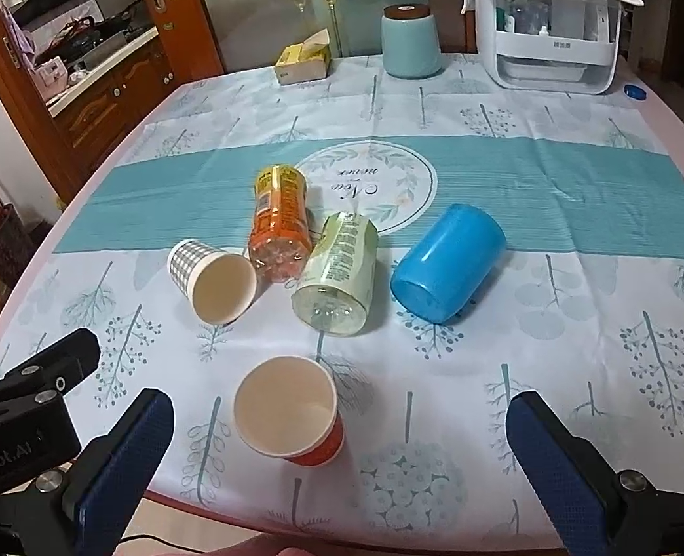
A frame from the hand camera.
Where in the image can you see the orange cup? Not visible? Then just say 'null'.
column 322, row 450
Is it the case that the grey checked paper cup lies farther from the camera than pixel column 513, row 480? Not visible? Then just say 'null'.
yes
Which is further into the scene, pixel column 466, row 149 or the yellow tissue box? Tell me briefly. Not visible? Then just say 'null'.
The yellow tissue box is the more distant one.
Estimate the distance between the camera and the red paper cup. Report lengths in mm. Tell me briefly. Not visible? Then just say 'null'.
281 mm from the camera.
